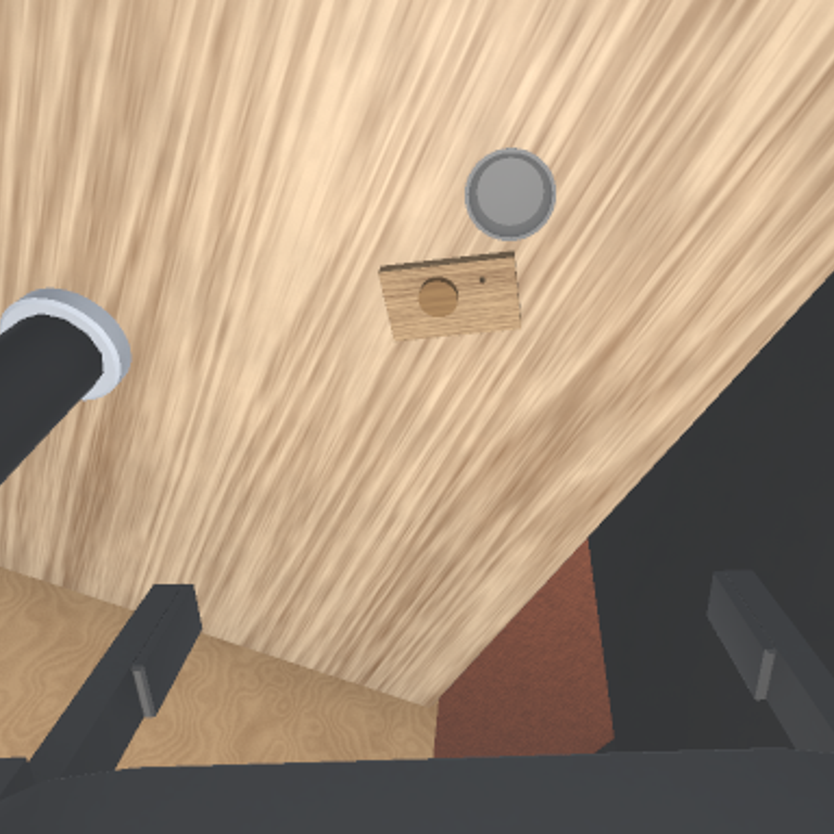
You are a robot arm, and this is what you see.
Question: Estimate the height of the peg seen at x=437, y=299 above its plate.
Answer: 0.8 cm.

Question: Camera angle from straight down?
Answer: 37 degrees.

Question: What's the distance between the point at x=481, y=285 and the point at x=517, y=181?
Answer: 7.3 cm.

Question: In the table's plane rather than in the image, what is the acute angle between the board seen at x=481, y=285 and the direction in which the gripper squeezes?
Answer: 8 degrees.

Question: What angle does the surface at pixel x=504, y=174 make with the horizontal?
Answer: 0 degrees.

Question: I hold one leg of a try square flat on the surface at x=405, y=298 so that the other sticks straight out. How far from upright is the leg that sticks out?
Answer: 0 degrees.

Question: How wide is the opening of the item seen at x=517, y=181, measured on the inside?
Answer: 5.3 cm.

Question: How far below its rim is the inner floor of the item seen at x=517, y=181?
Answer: 0.8 cm.

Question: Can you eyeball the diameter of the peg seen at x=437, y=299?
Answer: 2.7 cm.

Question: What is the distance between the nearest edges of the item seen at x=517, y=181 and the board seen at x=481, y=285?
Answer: 1.1 cm.

